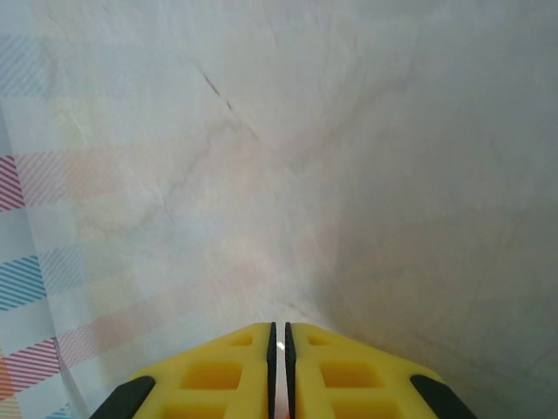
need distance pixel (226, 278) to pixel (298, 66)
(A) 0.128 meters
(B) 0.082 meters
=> (B) 0.082 meters
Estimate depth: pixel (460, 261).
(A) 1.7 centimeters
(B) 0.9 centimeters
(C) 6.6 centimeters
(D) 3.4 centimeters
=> (C) 6.6 centimeters
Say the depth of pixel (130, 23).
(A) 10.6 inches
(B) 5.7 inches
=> (B) 5.7 inches
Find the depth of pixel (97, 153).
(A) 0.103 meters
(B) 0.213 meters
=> (B) 0.213 meters
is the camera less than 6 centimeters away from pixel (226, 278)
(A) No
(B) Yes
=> (A) No
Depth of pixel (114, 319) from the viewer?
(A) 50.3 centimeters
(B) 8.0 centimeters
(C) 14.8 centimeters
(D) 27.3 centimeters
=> (D) 27.3 centimeters
